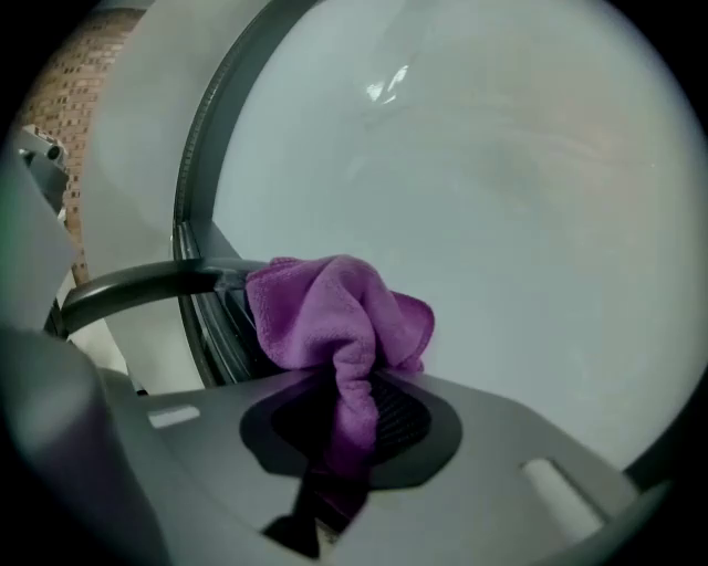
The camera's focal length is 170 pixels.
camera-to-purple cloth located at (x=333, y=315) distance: 9 centimetres
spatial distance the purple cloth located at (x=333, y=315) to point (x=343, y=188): 10 centimetres
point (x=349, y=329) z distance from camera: 8 centimetres
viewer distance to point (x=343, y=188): 13 centimetres
